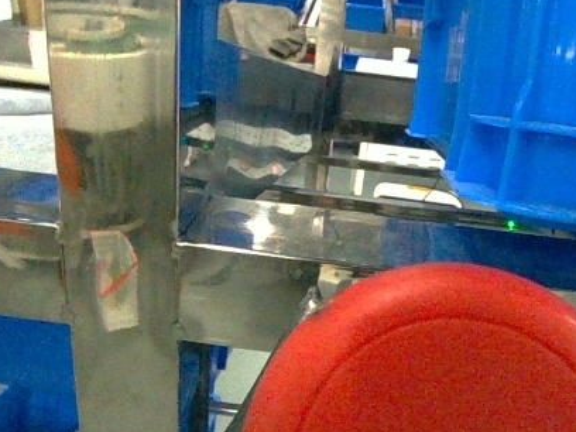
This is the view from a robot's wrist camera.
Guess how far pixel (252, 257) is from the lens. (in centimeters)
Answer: 18.5 centimeters
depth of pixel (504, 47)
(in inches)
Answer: 6.1 inches
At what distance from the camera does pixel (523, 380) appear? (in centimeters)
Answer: 5.4 centimeters
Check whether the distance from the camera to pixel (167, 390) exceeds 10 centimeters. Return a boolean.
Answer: true
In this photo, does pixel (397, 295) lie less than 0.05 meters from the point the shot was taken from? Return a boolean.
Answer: false
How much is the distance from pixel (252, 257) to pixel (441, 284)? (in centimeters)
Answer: 12.3 centimeters
